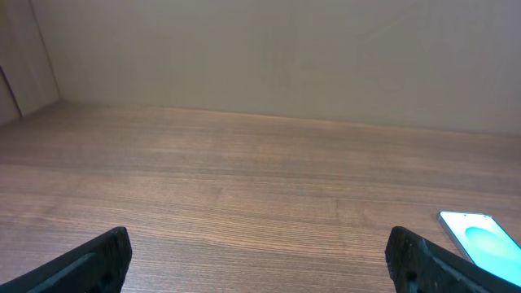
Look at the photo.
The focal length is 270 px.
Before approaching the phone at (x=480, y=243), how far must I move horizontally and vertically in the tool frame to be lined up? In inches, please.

To line the gripper up with the phone at (x=480, y=243) in its own frame, it should move 10.4 in right and 6.7 in down.

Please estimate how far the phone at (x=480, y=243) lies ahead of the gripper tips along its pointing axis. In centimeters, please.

Along the gripper's pointing direction, the phone at (x=480, y=243) lies ahead of the fingertips by 16.1 cm.

